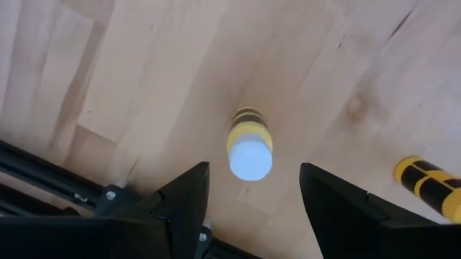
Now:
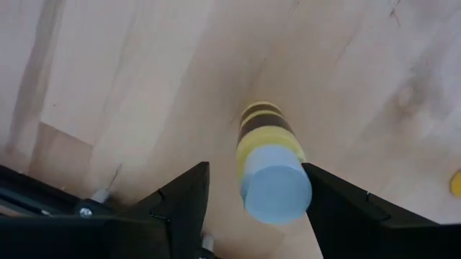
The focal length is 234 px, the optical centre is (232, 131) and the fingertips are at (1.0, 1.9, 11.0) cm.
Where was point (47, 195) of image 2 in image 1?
[78, 182]
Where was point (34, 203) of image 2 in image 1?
[69, 189]
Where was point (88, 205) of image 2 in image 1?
[113, 189]
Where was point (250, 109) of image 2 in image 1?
[238, 112]
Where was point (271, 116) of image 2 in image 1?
[253, 117]
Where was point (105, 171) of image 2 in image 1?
[126, 162]
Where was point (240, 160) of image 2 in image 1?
[228, 151]
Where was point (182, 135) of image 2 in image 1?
[187, 134]
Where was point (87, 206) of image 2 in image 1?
[112, 189]
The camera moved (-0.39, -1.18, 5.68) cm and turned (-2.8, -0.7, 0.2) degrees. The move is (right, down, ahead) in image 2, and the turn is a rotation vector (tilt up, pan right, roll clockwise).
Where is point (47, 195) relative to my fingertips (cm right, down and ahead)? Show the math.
Match in image 1: (78, 182)
Lens distortion: small
With the camera's turn undone = (78, 182) rotated by (2.8, 0.7, -0.2) degrees = (84, 170)
Parallax in x = 84 - 47 = 37 px
Pixels from centre = 84 - 232 = -148 px
Depth = (focal length · move right - pixels from centre · move ahead) / parallax = (234 · (-0.39) - (-148) · 5.68) / 37 = (-91.26 - (-840.64)) / 37 = 749.38 / 37 = 20.3 cm
Right of the camera ≈ -16.3 cm
Down from the camera ≈ 5.6 cm
Offset = (right, down, depth) - fingertips = (-16.3, 5.6, 20.3) - (1.0, 1.9, 11.0) = (-17.3, 3.7, 9.3) cm
Would closing now pinch that exact spot? no
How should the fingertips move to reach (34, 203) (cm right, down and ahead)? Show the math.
Match in image 1: (69, 189)
Lens distortion: small
With the camera's turn undone = (69, 189) rotated by (2.8, 0.7, -0.2) degrees = (75, 177)
Parallax in x = 75 - 34 = 41 px
Pixels from centre = 75 - 232 = -157 px
Depth = (focal length · move right - pixels from centre · move ahead) / parallax = (234 · (-0.39) - (-157) · 5.68) / 41 = (-91.26 - (-891.76)) / 41 = 800.5 / 41 = 19.5 cm
Right of the camera ≈ -16.7 cm
Down from the camera ≈ 6.1 cm
Offset = (right, down, depth) - fingertips = (-16.7, 6.1, 19.5) - (1.0, 1.9, 11.0) = (-17.7, 4.2, 8.5) cm
Would closing now pinch that exact spot? no
